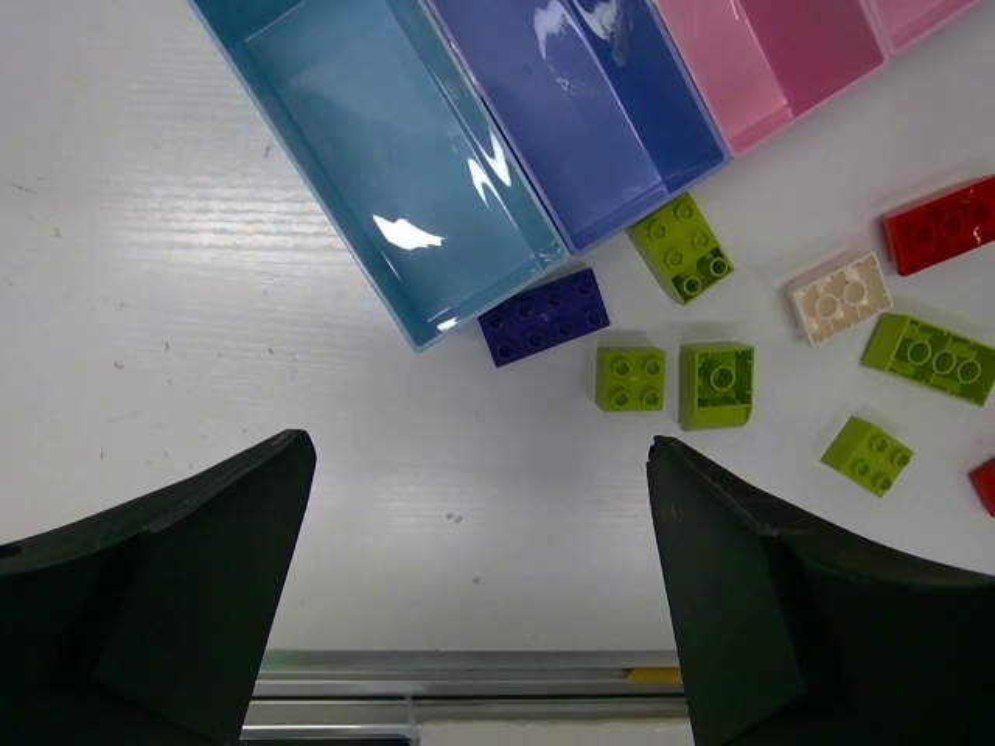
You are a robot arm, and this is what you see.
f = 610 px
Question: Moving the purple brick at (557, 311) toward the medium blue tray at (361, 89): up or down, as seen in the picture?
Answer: Up

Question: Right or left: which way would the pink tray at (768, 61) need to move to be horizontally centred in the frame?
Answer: Left

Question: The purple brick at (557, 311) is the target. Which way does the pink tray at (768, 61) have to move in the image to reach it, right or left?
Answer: Left

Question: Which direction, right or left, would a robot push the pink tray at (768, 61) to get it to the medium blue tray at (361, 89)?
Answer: Left

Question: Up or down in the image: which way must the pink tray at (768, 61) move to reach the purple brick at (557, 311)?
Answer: Down

